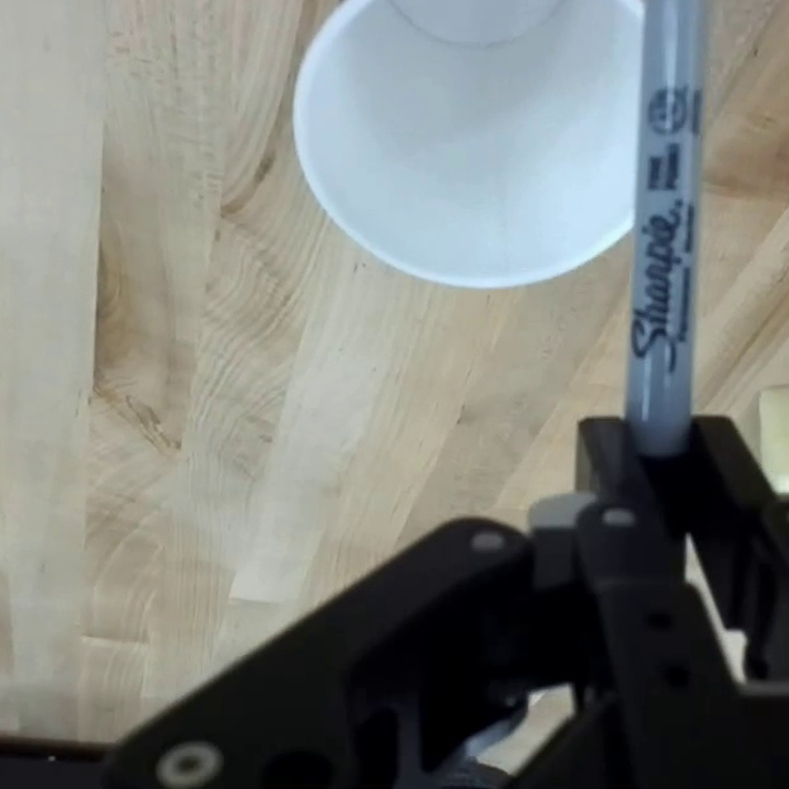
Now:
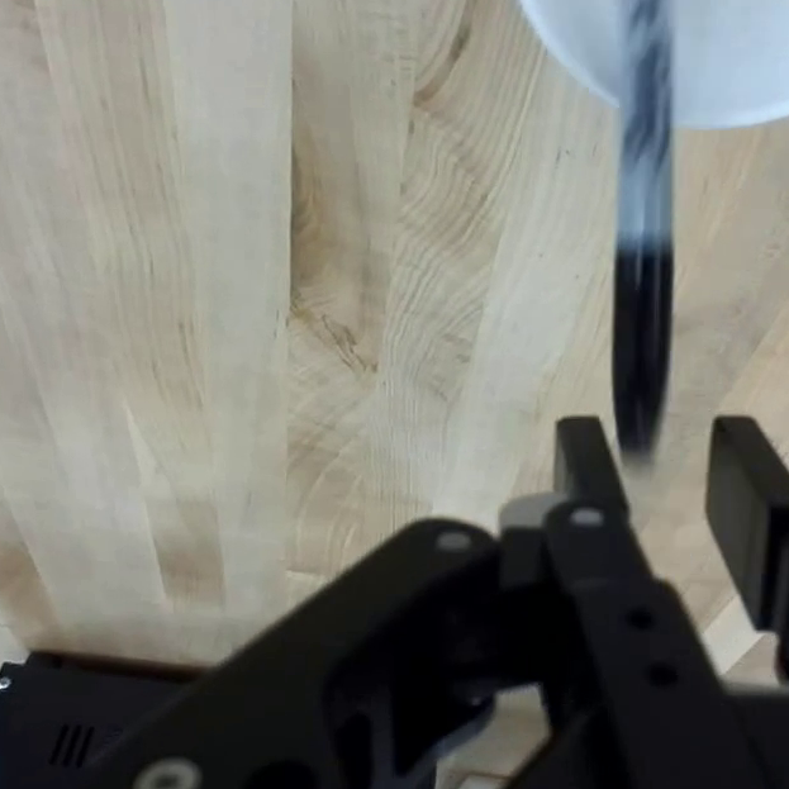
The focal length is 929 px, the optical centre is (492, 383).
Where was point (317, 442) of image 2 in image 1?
[117, 513]
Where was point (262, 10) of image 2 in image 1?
[73, 126]
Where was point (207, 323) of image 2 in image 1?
[4, 400]
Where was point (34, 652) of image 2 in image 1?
out of view
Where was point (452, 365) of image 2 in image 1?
[256, 444]
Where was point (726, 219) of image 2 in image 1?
[506, 327]
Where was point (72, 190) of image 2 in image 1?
out of view
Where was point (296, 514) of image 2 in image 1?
[94, 582]
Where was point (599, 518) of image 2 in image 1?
on the gripper
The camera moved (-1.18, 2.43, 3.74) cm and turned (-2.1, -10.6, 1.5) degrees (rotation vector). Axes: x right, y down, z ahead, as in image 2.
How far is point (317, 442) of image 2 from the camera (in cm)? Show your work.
In image 1: (117, 513)
Lens distortion: small
Corrected for the turn = (117, 513) rotated by (2.1, 10.6, -1.5) degrees = (309, 479)
Parallax in y = 479 − 442 = 37 px
Pixels from centre = 479 − 383 = 96 px
Depth = (focal length × move down − pixels from centre × move ahead) ÷ parallax = (929 × 2.43 − 96 × 3.74) ÷ 37 = (2257.47 − 359.04) ÷ 37 = 1898.43 ÷ 37 = 51.3 cm
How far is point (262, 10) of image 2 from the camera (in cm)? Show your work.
In image 1: (73, 126)
Lens distortion: small
Corrected for the turn = (73, 126) rotated by (2.1, 10.6, -1.5) degrees = (256, 115)
Parallax in y = 115 − 10 = 105 px
Pixels from centre = 115 − 383 = -268 px
Depth = (focal length × move down − pixels from centre × move ahead) ÷ parallax = (929 × 2.43 − (-268) × 3.74) ÷ 105 = (2257.47 − (-1002.32)) ÷ 105 = 3259.79 ÷ 105 = 31.0 cm
